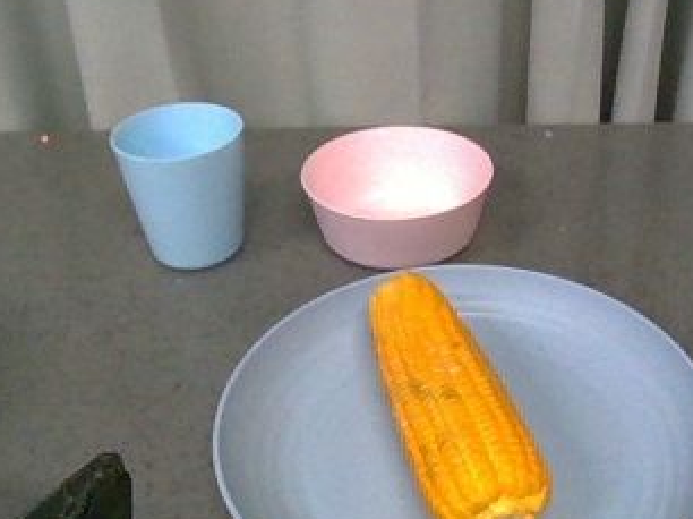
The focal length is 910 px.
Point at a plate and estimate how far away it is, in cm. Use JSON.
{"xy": [619, 409], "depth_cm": 43.4}
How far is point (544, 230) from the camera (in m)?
0.586
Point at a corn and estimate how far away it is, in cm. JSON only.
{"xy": [478, 465], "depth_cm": 35.3}
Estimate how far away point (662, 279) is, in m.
0.538
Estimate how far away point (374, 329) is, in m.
0.442
